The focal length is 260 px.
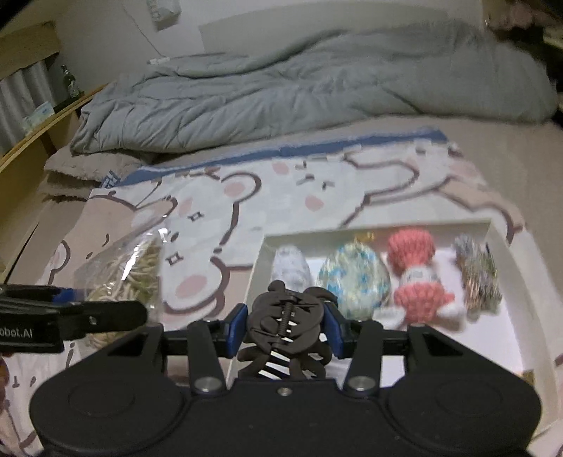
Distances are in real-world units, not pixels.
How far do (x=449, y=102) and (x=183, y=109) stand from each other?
809mm

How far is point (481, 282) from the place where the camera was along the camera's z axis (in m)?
0.234

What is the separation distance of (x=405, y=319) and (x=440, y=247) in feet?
0.432

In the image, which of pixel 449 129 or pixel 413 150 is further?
pixel 449 129

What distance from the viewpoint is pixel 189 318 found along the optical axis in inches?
12.56

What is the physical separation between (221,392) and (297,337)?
0.239 feet

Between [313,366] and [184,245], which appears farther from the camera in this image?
[184,245]

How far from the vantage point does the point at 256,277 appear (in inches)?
11.87

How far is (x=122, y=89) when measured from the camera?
0.749 meters

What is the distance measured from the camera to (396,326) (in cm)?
23.9

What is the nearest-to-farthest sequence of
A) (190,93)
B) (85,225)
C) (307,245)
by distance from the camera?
(307,245), (85,225), (190,93)

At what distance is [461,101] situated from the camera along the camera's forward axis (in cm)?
57.4

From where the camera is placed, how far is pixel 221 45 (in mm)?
911

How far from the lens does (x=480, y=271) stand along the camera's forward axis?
242 mm

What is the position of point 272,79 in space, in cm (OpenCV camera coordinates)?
(-5.1, -55.7, 76.2)

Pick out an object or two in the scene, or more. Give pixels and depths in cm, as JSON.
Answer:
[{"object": "white tray", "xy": [500, 246], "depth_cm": 25.3}]

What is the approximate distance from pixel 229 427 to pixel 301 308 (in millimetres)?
95

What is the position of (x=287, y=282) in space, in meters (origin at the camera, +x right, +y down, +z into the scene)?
(0.000, 0.043, 0.285)
